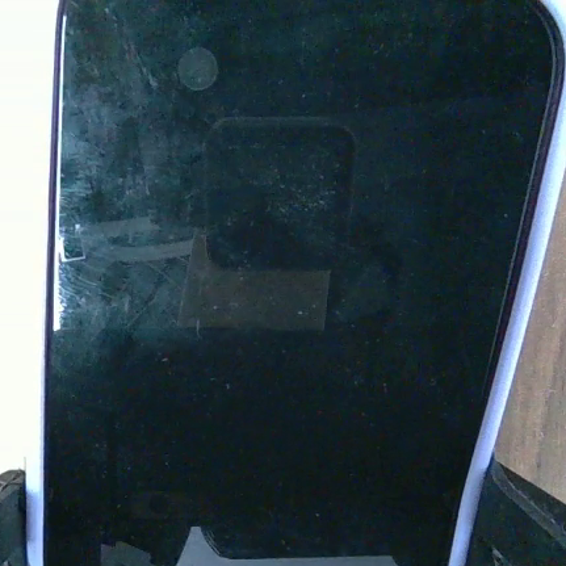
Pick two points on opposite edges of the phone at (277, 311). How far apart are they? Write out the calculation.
Actual span ~ 7.4 cm
Endpoints: (50, 298), (525, 327)
Span in pixels = sqrt((525 - 50)**2 + (327 - 298)**2) = 476 px
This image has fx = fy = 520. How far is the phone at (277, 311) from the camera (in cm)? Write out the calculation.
Distance from the camera = focal length * actual span / span in pixels = 520 * 7.4 / 476 = 8.1 cm
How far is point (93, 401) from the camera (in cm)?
8.2
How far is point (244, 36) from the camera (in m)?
0.072
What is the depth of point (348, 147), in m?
0.076
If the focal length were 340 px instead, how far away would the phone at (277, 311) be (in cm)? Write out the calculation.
Distance from the camera = focal length * actual span / span in pixels = 340 * 7.4 / 476 = 5.3 cm
